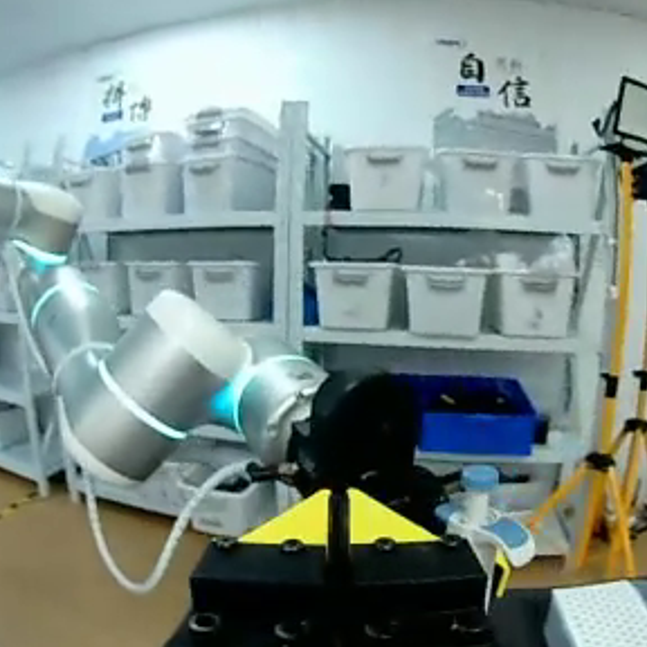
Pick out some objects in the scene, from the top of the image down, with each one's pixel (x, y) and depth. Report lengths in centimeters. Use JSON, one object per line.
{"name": "white storage bin", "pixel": [232, 176], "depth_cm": 171.9}
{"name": "white storage bin", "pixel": [389, 178], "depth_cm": 159.3}
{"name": "white storage bin", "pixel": [472, 180], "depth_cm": 158.0}
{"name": "white storage bin", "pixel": [560, 187], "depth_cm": 150.6}
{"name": "white storage bin", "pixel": [108, 279], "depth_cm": 189.9}
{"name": "white storage bin", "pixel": [147, 281], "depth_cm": 188.1}
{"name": "white storage bin", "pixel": [232, 290], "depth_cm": 179.2}
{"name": "white storage bin", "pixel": [349, 295], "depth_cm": 162.7}
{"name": "white storage bin", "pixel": [443, 302], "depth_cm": 154.5}
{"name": "white storage bin", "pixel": [526, 304], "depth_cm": 152.0}
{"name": "blue plastic bin", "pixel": [511, 432], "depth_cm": 155.6}

